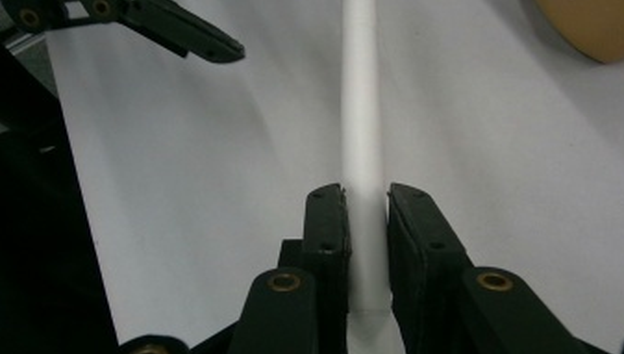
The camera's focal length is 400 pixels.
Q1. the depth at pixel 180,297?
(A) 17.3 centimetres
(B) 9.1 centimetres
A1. (A)

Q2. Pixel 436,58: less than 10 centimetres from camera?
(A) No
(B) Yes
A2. (A)

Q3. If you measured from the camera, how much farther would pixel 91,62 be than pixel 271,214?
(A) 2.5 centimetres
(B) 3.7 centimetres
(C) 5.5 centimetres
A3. (C)

